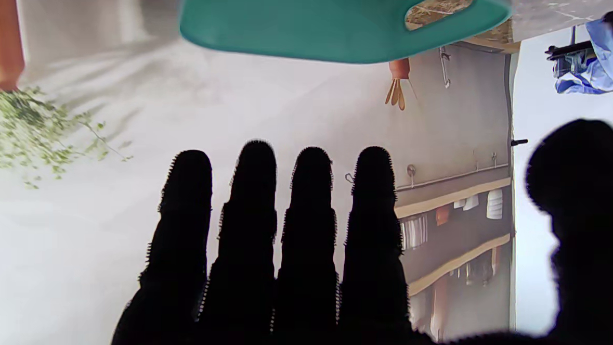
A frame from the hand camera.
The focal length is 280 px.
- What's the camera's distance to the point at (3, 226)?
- ~36.3 centimeters
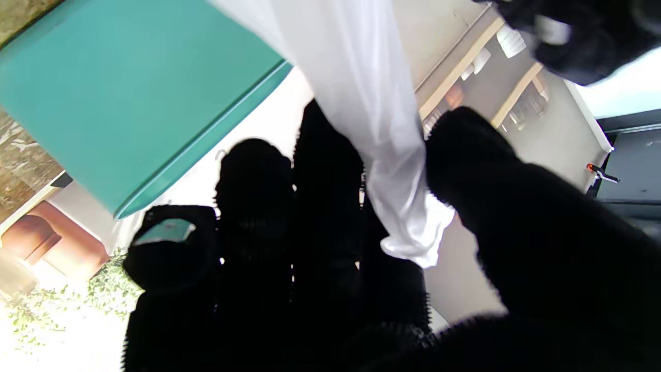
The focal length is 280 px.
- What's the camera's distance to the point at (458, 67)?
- ~83.2 centimeters
